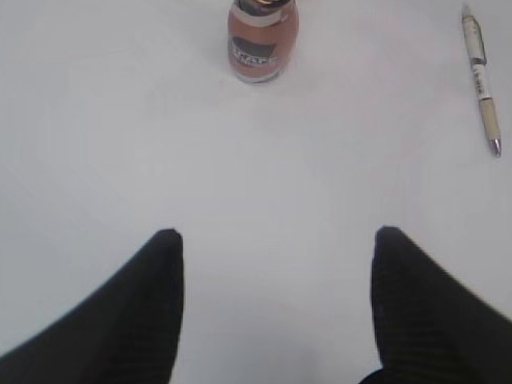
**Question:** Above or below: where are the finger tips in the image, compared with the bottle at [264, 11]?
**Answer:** Below

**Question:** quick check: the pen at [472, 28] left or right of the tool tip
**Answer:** right

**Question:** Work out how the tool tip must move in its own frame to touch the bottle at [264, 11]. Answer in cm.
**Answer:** left: 0.7, up: 2.3, forward: 25.9

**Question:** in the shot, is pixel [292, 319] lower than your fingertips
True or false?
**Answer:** True

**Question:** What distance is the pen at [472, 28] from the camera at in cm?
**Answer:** 49.8

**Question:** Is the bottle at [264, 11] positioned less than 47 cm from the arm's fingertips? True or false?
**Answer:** True

